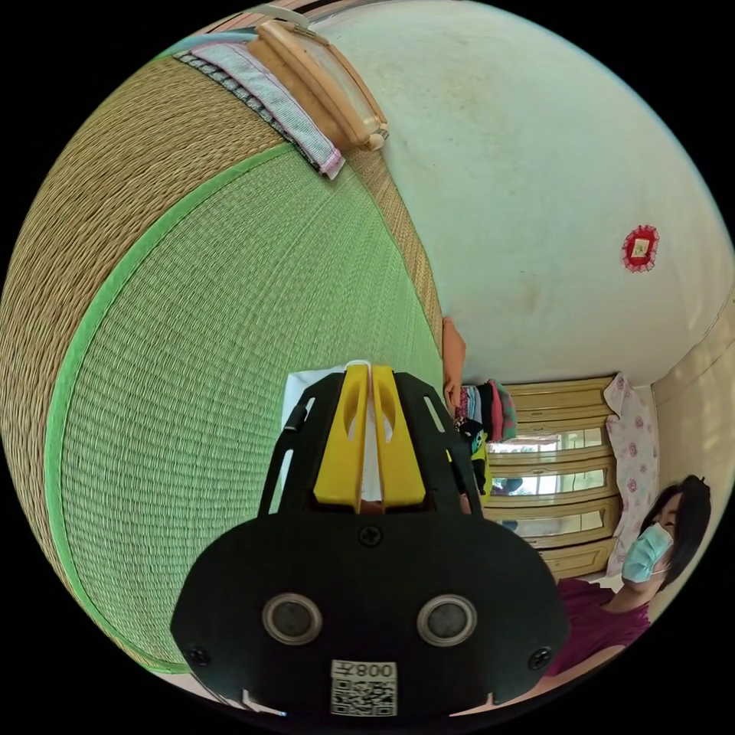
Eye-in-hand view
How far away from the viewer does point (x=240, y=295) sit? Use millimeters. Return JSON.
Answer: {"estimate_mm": 145}
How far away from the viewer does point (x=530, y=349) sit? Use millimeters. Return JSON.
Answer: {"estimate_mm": 1215}
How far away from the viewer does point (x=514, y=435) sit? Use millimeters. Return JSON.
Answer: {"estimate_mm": 1230}
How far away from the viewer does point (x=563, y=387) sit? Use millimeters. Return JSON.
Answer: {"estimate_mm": 1464}
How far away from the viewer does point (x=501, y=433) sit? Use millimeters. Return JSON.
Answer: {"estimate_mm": 1281}
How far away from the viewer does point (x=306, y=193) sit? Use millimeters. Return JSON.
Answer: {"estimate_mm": 206}
